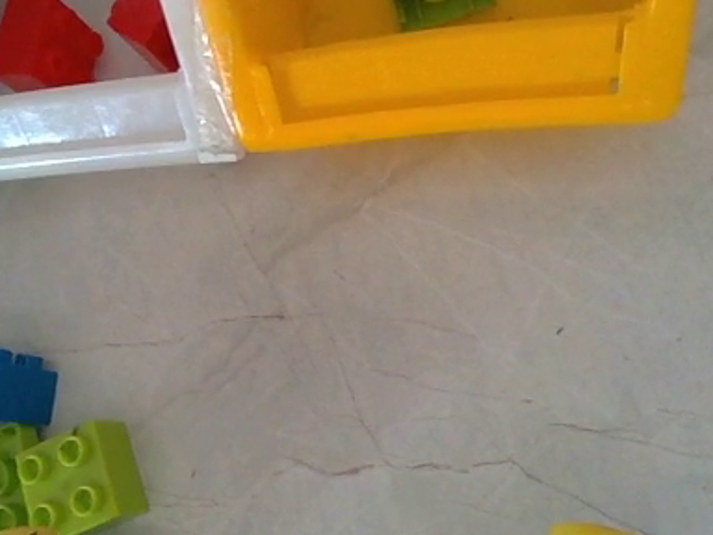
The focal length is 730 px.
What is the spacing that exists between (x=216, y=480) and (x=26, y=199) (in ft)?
0.44

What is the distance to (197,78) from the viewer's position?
0.674 ft

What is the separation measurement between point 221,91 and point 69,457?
12.3 cm

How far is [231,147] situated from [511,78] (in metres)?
0.08

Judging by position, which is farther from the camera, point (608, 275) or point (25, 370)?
point (25, 370)

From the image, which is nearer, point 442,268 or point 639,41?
point 639,41

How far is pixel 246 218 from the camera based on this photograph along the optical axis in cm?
24.7

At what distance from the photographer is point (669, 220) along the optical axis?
21.3 cm

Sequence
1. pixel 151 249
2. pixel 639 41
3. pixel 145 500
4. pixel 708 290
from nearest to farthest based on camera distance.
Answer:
1. pixel 639 41
2. pixel 708 290
3. pixel 145 500
4. pixel 151 249

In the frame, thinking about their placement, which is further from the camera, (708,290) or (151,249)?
(151,249)

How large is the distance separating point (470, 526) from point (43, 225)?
186mm

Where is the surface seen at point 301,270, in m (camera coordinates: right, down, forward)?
(-0.018, 0.001, 0.238)

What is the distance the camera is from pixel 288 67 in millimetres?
202

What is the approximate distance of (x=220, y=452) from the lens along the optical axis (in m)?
0.23

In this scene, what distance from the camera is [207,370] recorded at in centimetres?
23.8

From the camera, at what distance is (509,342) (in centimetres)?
21.6

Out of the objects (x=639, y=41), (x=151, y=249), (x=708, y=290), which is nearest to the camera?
(x=639, y=41)

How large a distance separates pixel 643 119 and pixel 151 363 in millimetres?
167

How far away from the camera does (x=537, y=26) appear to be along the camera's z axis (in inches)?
7.38

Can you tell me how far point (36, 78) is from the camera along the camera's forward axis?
0.24 metres

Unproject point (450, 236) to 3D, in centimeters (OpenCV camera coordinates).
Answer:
(2.8, -0.9, 22.8)

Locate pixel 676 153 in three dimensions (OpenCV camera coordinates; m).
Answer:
(0.091, -0.032, 0.217)
